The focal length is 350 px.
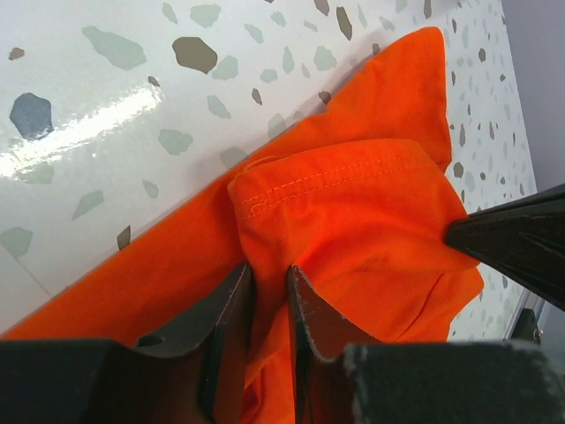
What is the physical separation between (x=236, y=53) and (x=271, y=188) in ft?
0.244

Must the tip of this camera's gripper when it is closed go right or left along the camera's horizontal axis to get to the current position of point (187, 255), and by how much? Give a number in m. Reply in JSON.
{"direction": "left", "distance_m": 0.033}

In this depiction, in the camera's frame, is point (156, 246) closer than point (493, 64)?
Yes

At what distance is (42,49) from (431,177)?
0.181 metres

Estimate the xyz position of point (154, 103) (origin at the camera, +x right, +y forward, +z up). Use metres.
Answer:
(-0.056, 0.143, 0.046)

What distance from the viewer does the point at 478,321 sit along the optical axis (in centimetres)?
35.9

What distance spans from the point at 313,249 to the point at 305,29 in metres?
0.127

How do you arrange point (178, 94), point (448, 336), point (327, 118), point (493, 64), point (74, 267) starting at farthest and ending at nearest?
1. point (493, 64)
2. point (448, 336)
3. point (327, 118)
4. point (178, 94)
5. point (74, 267)

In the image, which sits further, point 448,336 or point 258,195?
point 448,336

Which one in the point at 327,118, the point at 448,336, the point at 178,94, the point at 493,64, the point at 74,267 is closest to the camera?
the point at 74,267

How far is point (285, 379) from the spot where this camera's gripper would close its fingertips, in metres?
0.060

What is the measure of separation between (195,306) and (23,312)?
0.067 meters

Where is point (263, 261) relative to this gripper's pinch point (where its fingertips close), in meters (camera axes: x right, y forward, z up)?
(-0.002, -0.004, 0.005)

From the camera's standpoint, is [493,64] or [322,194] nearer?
[322,194]

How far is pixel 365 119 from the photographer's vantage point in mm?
198

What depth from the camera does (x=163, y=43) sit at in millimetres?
145

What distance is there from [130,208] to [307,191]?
0.243 ft

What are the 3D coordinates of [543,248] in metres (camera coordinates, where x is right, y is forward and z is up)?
(0.129, 0.172, -0.017)

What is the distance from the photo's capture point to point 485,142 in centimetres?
36.5

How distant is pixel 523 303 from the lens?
0.447m

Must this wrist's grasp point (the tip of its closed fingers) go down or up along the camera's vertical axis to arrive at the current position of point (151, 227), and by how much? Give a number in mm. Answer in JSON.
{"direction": "up", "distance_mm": 19}

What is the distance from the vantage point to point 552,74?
435 mm

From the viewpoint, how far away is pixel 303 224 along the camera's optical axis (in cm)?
15.4

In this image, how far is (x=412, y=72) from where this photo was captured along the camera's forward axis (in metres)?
0.218

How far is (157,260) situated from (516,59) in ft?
1.702

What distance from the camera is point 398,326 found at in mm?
234

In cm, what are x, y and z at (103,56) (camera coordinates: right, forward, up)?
(-7.1, 13.0, 6.0)
